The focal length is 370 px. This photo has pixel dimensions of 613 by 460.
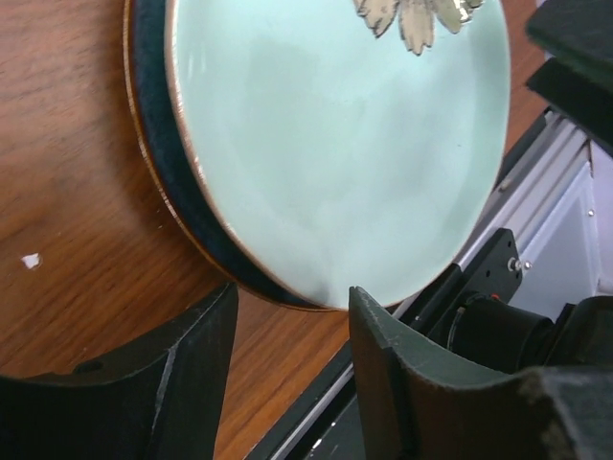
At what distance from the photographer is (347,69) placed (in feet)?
0.55

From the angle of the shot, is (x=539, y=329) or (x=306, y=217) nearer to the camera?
(x=306, y=217)

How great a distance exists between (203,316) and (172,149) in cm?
5.7

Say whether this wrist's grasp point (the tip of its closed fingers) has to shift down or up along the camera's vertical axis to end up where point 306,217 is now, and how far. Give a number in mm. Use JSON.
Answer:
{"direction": "up", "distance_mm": 31}

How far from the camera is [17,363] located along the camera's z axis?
139 millimetres

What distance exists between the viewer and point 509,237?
0.34 meters

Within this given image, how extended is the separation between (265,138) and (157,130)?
0.130 ft

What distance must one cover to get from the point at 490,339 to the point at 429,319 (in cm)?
4.5

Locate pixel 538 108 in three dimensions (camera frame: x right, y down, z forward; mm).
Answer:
(220, -121, 359)

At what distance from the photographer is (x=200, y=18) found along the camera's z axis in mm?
117

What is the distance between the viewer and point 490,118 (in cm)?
21.8

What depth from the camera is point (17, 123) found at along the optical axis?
128 mm

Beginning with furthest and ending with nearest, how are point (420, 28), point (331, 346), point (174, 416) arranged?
point (331, 346) → point (420, 28) → point (174, 416)

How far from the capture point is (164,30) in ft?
0.35

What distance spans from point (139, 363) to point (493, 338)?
0.26 m

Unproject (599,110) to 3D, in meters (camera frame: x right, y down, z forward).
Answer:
(0.113, -0.048, 0.146)

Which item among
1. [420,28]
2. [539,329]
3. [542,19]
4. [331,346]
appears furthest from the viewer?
[539,329]

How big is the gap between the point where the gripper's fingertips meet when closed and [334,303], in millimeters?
24

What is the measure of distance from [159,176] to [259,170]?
3.6 cm

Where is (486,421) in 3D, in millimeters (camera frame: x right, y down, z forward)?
(19, 21, 41)

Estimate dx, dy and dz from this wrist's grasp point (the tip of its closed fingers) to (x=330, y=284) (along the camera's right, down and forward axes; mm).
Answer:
(16, -2, 15)

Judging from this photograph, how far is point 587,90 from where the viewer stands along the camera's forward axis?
0.15 metres

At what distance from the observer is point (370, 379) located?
0.10 m

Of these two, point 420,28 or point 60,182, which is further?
point 420,28

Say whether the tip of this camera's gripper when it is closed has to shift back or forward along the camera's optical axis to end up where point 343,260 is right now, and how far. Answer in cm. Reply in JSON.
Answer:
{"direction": "forward", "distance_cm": 2.2}

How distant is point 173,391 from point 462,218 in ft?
0.59

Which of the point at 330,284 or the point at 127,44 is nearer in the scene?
the point at 127,44
